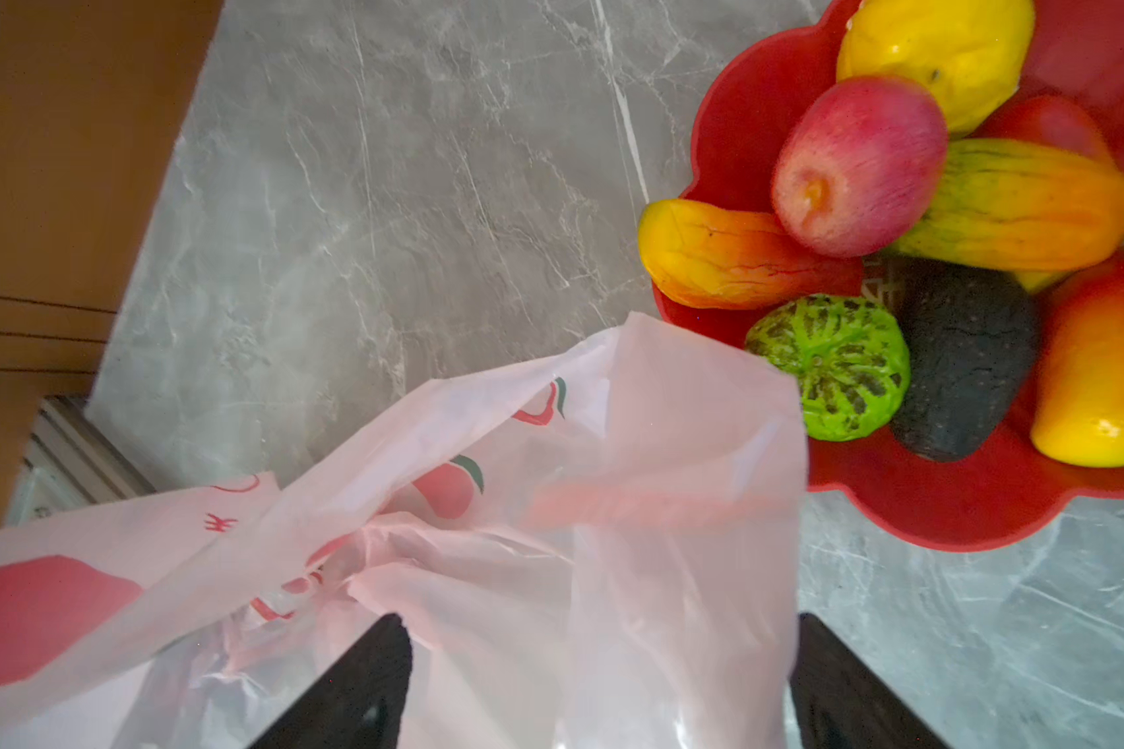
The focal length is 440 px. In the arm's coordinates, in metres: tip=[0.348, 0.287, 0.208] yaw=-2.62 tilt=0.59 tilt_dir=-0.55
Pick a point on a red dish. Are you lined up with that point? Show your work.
Red dish: pixel (946, 500)
Going straight down, the gripper lands at: (693, 483)
Offset right in the image ≈ 0.120 m
Offset up in the image ≈ 0.004 m
Image right, in the arm's axes = (cos(yaw), sin(yaw)) = (cos(-2.62), sin(-2.62)) = (-0.867, -0.498)
Image up, in the arm's axes = (-sin(yaw), cos(yaw)) = (0.498, -0.867)
Move = offset right × image right + offset up × image up = 0.120 × (-0.867, -0.498) + 0.004 × (0.498, -0.867) = (-0.102, -0.063) m
Goal = tip + move = (0.348, 0.287) + (-0.102, -0.063) = (0.246, 0.224) m
Distance to move = √((-0.102)² + (-0.063)²) = 0.120 m
Lined up (within 0.02 m)? 0.120 ≥ 0.02, so no
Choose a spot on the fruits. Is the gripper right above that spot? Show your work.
Fruits: pixel (860, 163)
Going straight down, the gripper lands at: (693, 483)
Offset right in the image ≈ 0.072 m
Offset up in the image ≈ 0.127 m
Image right, in the arm's axes = (cos(yaw), sin(yaw)) = (cos(-2.62), sin(-2.62)) = (-0.867, -0.498)
Image up, in the arm's axes = (-sin(yaw), cos(yaw)) = (0.498, -0.867)
Move = offset right × image right + offset up × image up = 0.072 × (-0.867, -0.498) + 0.127 × (0.498, -0.867) = (0.001, -0.146) m
Goal = tip + move = (0.348, 0.287) + (0.001, -0.146) = (0.349, 0.141) m
Distance to move = √(0.001² + (-0.146)²) = 0.146 m
Lined up (within 0.02 m)? 0.146 ≥ 0.02, so no
